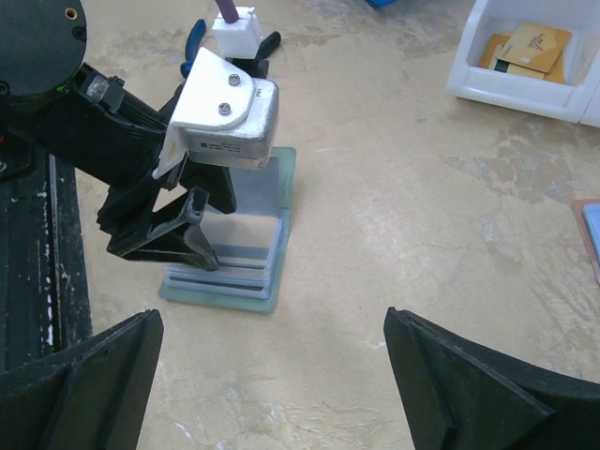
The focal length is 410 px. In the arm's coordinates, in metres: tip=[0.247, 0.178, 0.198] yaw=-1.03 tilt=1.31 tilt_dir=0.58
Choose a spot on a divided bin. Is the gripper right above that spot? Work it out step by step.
Divided bin: at (560, 100)
Where the gripper would land: (309, 413)
Offset right in the image ≈ 0.244 m
Offset up in the image ≈ 0.244 m
Image right, in the arm's axes = (cos(yaw), sin(yaw)) = (cos(-1.03), sin(-1.03)) = (0.515, -0.857)
Image up, in the arm's axes = (-sin(yaw), cos(yaw)) = (0.857, 0.515)
Move = offset right × image right + offset up × image up = 0.244 × (0.515, -0.857) + 0.244 × (0.857, 0.515) = (0.335, -0.083) m
New position = tip + move = (0.247, 0.178) + (0.335, -0.083) = (0.582, 0.095) m
Length of the move = √(0.335² + (-0.083)²) = 0.345 m
Lined up (within 0.02 m)? 0.345 ≥ 0.02, so no
